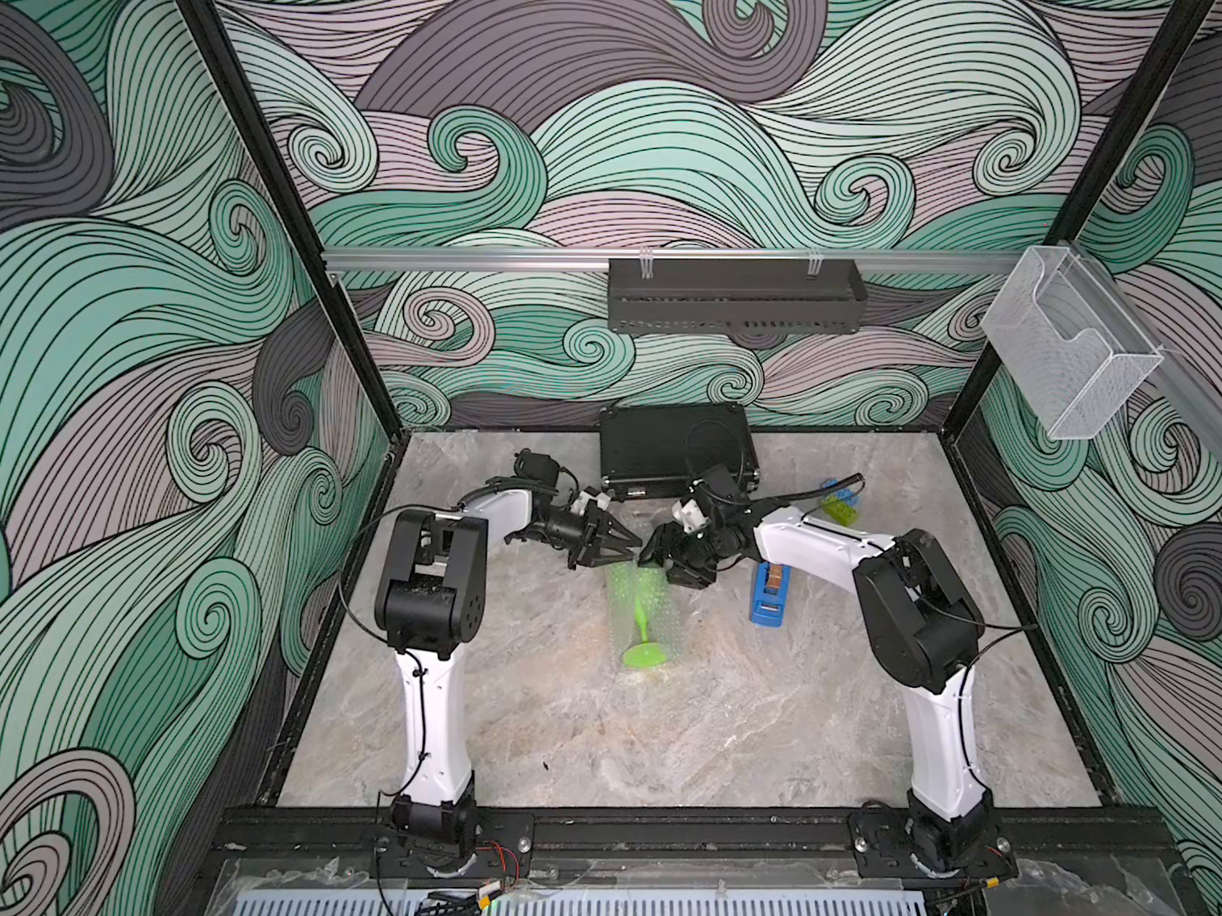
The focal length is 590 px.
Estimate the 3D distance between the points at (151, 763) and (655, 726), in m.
0.606
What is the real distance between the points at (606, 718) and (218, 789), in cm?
51.5
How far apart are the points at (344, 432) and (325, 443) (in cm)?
7.1
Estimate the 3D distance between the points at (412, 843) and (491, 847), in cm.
9.7
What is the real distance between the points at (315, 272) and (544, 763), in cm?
86.1
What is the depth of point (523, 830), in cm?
76.4
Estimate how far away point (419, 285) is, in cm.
103.4
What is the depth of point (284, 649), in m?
0.908
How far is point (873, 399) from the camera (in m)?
1.236
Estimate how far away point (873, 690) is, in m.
0.882
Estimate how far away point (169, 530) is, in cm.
69.8
